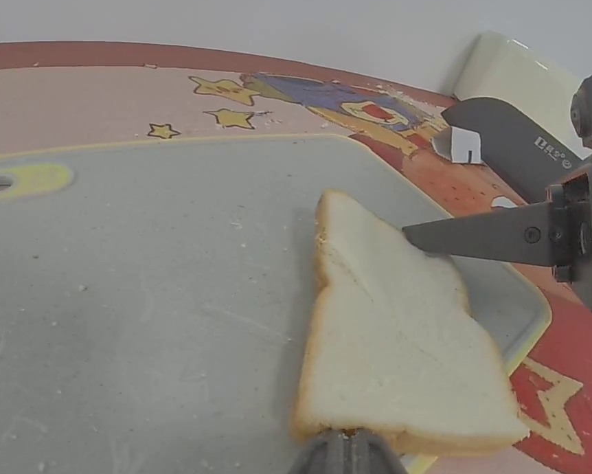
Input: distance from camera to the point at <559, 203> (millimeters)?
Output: It's 130 millimeters away.
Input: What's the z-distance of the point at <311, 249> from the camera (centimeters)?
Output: The camera is 15.8 centimeters from the point at <311, 249>.
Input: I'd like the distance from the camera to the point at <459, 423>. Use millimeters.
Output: Depth: 91 millimeters.
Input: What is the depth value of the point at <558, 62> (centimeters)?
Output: 78.1 centimeters from the camera.
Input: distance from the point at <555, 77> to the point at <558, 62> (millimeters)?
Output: roughly 399 millimeters
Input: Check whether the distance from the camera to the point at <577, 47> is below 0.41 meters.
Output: Nope
